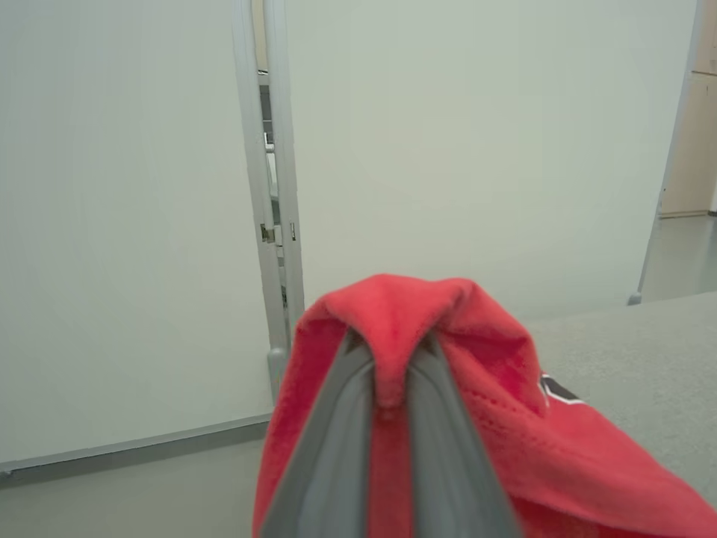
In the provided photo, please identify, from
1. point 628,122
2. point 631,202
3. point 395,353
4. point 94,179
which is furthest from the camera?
point 631,202

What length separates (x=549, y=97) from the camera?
2.449 ft

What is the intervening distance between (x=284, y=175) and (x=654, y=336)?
65.0 cm

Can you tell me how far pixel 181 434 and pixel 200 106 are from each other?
0.677m

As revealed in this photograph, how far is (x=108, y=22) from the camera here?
1.772 feet

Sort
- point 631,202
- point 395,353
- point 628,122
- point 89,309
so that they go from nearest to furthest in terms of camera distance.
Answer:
point 395,353 → point 89,309 → point 628,122 → point 631,202

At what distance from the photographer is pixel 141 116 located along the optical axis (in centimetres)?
59.2

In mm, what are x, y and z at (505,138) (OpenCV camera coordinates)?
(308, -273, 753)

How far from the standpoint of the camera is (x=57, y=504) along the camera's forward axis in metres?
0.674

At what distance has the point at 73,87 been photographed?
0.555 m

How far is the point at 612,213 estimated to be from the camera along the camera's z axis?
88.9 centimetres

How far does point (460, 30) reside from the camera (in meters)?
0.662

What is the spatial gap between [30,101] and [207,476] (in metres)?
0.715

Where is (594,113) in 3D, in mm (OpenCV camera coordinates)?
(528, -348, 785)

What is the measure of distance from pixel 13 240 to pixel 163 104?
33.1cm

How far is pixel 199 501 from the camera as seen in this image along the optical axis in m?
0.679

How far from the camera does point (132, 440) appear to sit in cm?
78.4

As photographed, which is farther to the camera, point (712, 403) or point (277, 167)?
point (277, 167)

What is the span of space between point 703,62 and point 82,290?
370.9 cm

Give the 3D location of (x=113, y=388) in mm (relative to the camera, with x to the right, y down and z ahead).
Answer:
(-477, 233, 718)

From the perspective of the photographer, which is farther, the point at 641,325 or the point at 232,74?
the point at 232,74

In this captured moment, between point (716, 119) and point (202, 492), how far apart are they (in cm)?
407.5

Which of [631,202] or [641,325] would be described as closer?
[641,325]
